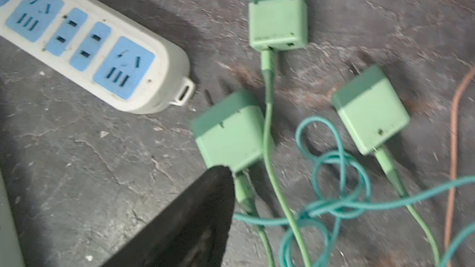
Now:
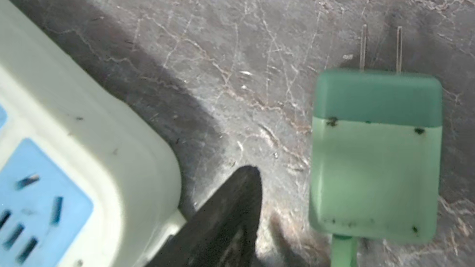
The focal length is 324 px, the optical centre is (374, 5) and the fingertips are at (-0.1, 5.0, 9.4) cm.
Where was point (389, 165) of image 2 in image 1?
[279, 12]
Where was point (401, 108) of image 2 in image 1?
out of view
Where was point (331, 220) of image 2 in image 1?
[258, 38]
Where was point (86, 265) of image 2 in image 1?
[152, 80]
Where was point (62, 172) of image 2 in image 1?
[139, 46]
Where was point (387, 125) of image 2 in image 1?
out of view
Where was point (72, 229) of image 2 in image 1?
[145, 67]
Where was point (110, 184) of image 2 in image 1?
[162, 46]
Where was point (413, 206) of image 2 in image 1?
[290, 26]
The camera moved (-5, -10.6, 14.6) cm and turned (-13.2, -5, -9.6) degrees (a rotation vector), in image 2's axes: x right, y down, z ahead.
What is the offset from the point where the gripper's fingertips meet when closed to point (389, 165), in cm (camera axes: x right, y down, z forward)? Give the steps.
In image 1: (279, 12)
Lens distortion: small
Without the rotation = (279, 12) rotated by (13.2, 5, 9.6) degrees = (313, -77)
Disparity in y = -77 - 165 = -242 px
Pixels from centre = -77 - 5 = -82 px
Depth = (focal length * move down - pixels from centre * move ahead) / disparity = (324 * (-10.6) - (-82) * 14.6) / (-242) = (-3434.4 - (-1197.2)) / (-242) = -2237.2 / (-242) = 9.2 cm
Right of the camera ≈ 0.4 cm
Down from the camera ≈ 4.3 cm
Offset = (right, down, depth) - fingertips = (0.4, 4.3, 9.2) - (-0.1, 5.0, 9.4) = (0.5, -0.7, -0.2) cm
If I closed now, would that point be between the fingertips? yes
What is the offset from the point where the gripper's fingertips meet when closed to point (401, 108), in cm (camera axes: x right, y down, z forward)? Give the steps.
In image 1: out of view, so can't triangulate
Depth ≈ 10.1 cm
Right of the camera ≈ 0.9 cm
Down from the camera ≈ 3.0 cm
Offset = (right, down, depth) - fingertips = (0.9, 3.0, 10.1) - (-0.1, 5.0, 9.4) = (1.0, -2.0, 0.7) cm
If I closed now, would that point be between the fingertips? maybe
